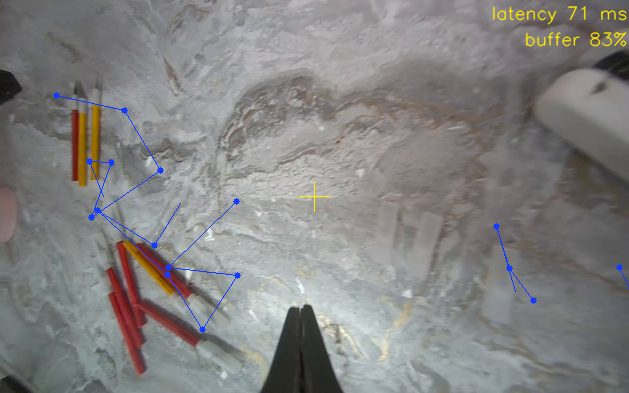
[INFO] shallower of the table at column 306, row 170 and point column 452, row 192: point column 452, row 192
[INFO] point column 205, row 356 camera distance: 220 mm
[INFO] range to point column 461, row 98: 148 mm
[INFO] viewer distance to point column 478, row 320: 140 mm
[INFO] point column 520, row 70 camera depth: 137 mm
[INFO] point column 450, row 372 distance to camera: 145 mm
